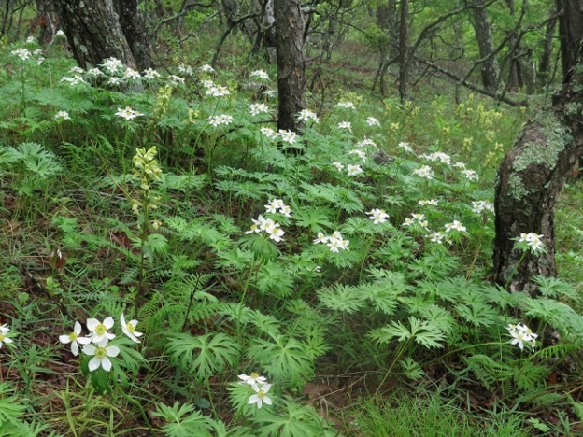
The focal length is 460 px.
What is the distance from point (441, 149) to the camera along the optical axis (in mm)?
6316

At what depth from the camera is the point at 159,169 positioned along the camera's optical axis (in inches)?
80.6

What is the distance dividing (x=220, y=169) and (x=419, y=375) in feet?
6.61

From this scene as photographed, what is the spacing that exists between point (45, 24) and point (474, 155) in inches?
299

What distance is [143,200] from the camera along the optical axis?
2.04 meters

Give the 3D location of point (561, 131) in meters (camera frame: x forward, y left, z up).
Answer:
(3.03, -1.71, 0.55)

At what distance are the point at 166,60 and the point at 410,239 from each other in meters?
6.64

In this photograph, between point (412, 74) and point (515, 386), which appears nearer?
point (515, 386)

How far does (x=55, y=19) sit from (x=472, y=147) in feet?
24.9

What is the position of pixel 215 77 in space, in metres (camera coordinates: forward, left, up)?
(7.05, 1.19, 2.19)

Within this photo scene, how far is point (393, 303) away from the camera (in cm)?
253

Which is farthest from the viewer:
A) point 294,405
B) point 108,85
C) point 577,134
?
point 108,85

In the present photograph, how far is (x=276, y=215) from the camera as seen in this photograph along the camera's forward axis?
2803mm

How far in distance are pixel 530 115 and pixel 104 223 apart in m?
8.18

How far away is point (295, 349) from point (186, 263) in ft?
2.90

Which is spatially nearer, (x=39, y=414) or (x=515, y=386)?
(x=39, y=414)

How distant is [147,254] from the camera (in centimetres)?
222

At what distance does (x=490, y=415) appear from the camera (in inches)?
99.0

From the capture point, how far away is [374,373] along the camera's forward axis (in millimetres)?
2576

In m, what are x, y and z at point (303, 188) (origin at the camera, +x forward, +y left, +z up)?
(3.64, -0.09, 0.24)

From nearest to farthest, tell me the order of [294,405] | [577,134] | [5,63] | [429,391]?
[294,405], [429,391], [577,134], [5,63]

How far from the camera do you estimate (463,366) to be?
2799 mm

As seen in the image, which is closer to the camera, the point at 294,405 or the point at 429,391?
the point at 294,405
